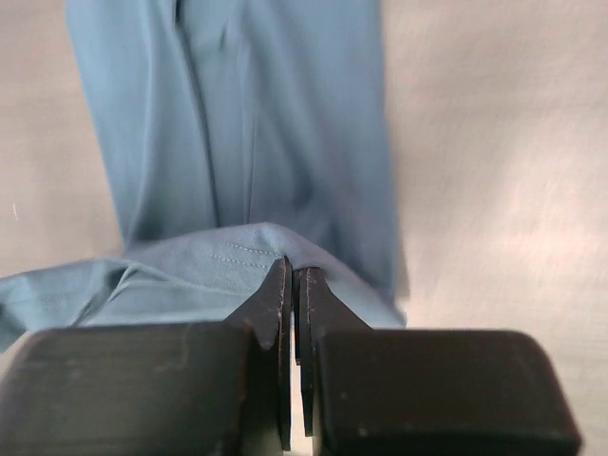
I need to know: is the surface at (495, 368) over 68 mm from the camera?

Nope

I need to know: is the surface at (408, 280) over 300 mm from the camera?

Nope

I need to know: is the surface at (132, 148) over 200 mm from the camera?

Yep

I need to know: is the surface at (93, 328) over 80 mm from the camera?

Nope

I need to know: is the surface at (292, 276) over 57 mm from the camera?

Yep

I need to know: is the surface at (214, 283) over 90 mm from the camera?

Yep

